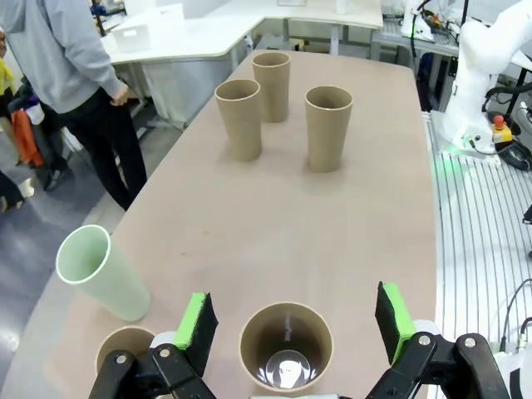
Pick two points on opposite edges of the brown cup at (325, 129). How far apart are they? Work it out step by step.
Physical size ≈ 7.1 cm
Endpoints: (307, 129), (347, 129)
Size in the image = 347 − 307 = 40 px
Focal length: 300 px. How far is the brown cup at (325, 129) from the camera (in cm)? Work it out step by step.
Depth = focal length × physical size / size in the image = 300 × 7.1 / 40 = 53.2 cm
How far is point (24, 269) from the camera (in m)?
1.50
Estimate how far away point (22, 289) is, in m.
1.40
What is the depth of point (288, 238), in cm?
51.0
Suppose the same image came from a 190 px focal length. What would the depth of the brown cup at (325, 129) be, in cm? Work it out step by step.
Depth = focal length × physical size / size in the image = 190 × 7.1 / 40 = 33.7 cm
